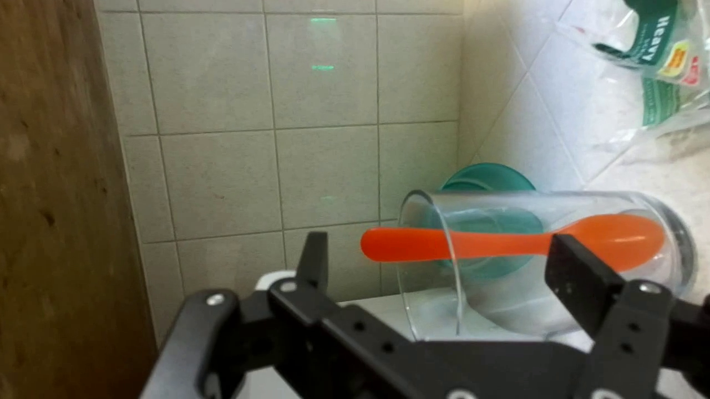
Looking through the camera, pixel (508, 240) is about two hundred five millimetres away.
Looking at pixel (126, 381) and pixel (676, 287), the one further back is pixel (126, 381).
The picture puts pixel (436, 148) at a depth of four hundred fifty-seven millimetres.
